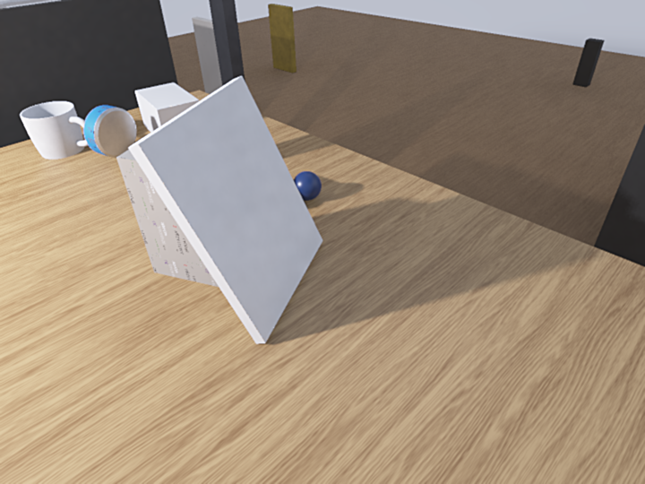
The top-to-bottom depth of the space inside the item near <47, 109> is 0.073 m.
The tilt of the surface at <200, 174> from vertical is 23°.
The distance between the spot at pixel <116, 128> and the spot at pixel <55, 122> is 0.099 m.
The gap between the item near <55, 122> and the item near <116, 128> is 0.012 m.
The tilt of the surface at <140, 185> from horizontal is 90°.
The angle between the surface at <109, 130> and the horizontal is 90°.
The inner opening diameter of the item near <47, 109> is 0.081 m.
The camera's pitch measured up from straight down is 53°.
